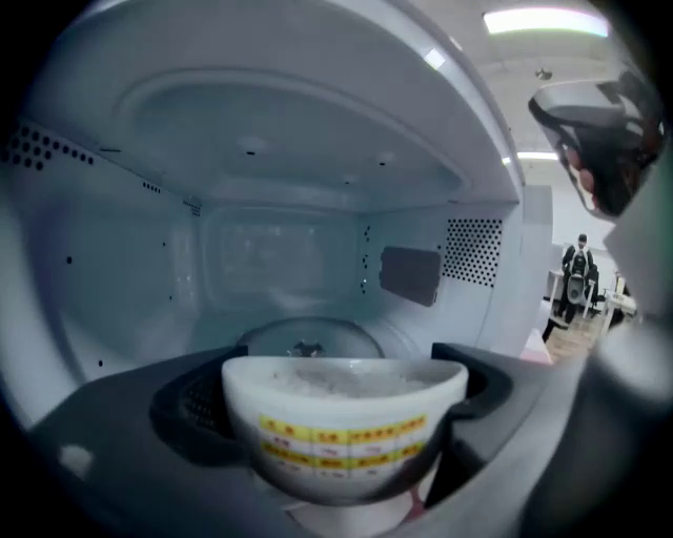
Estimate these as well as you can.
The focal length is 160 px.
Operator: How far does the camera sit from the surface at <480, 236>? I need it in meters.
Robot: Around 0.123 meters.
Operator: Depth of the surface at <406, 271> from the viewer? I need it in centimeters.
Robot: Around 21.5 centimeters.
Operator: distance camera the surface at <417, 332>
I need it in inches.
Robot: Around 7.6 inches.
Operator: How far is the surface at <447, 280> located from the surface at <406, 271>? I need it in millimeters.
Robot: Around 63 millimeters.
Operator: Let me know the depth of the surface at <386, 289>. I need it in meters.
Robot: Around 0.253 meters.
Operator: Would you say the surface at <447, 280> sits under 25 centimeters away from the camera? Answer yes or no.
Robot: Yes.
